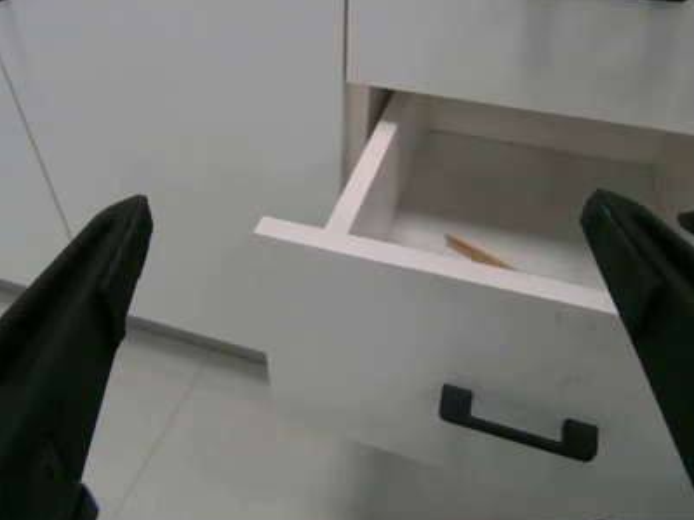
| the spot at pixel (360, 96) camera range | 50 centimeters |
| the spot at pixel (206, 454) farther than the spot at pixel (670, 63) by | 35 centimeters |
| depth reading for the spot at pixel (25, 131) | 63 centimeters |
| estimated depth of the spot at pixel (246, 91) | 52 centimeters |
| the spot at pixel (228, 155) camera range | 57 centimeters |
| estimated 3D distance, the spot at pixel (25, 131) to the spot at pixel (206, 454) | 46 centimeters |
